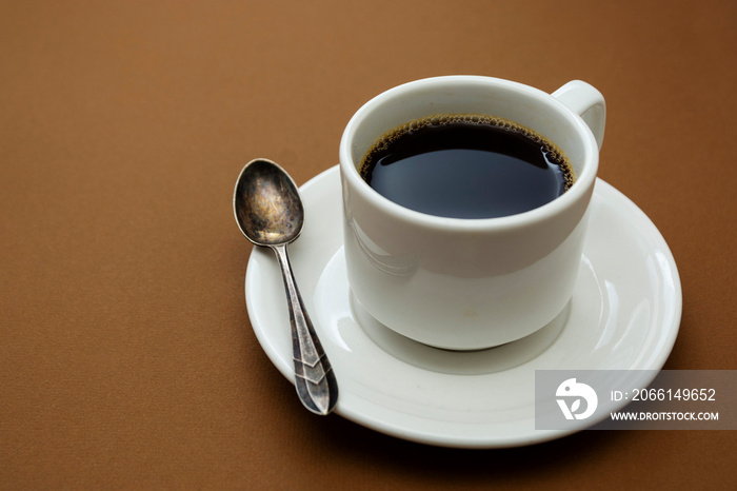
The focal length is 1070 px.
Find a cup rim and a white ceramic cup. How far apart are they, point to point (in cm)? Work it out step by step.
Cup rim: pixel (470, 222), depth ≈ 31.0 cm
White ceramic cup: pixel (460, 251), depth ≈ 31.5 cm
Offset across the image ≈ 0.9 cm
Depth offset = 31.5 - 31.0 = 0.5 cm
Straight-line distance = √(offset across the image² + depth offset²) = √(0.9² + 0.5²) = 1.0 cm
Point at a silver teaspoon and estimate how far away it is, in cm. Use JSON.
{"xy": [277, 230], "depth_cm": 39.4}
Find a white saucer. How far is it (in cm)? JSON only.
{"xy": [489, 377], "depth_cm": 34.3}
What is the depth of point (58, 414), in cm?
36.1
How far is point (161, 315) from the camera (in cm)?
39.3
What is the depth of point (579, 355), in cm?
35.0
